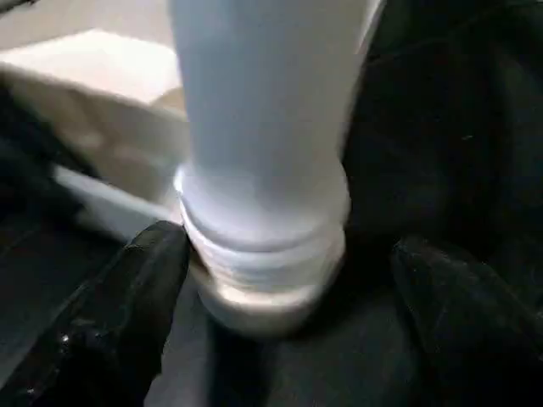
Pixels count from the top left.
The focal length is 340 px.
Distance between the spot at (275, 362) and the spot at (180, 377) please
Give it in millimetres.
35 mm or so.

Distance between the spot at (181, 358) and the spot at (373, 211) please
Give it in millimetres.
112 mm or so.

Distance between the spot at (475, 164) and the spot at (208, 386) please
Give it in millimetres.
187 mm or so.

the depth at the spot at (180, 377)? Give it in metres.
0.123 m.

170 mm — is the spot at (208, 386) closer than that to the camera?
Yes

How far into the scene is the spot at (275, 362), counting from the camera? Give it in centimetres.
Approximately 12.6 cm.

